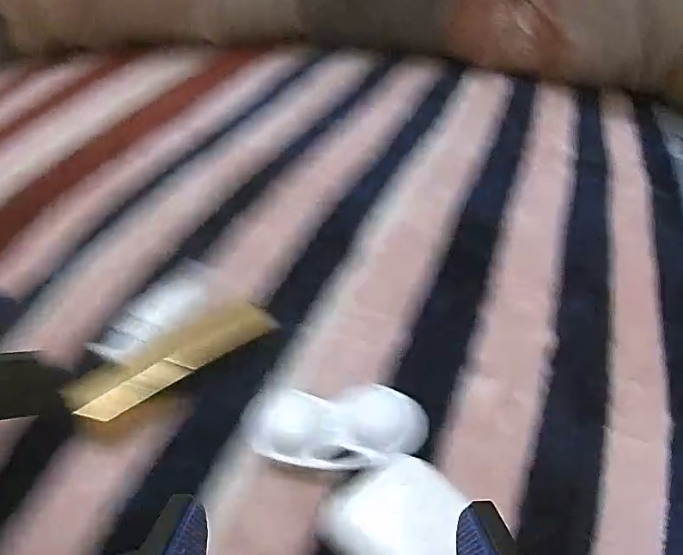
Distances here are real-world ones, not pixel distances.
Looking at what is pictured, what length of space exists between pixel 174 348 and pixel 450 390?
117 millimetres

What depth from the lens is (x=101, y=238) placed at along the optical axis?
11.60 inches

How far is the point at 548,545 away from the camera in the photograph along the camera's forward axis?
0.526 ft

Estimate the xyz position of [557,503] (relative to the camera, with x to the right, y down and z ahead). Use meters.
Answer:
(0.082, 0.081, 0.173)

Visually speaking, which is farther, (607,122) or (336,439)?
(607,122)

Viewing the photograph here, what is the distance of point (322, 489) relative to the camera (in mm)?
180

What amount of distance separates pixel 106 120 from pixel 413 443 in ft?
1.30

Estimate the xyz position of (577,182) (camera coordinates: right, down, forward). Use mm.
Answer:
(168, -73, 350)

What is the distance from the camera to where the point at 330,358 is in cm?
22.7

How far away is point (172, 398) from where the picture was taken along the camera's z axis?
0.688 feet

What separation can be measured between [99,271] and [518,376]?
0.727 ft

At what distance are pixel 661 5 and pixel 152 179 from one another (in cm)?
46.4

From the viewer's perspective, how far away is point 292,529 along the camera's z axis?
0.17 metres

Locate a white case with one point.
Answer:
(399,537)

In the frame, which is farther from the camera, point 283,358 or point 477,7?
point 477,7

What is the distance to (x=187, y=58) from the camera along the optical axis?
548 mm

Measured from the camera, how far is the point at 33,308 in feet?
0.82

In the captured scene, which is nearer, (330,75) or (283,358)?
(283,358)
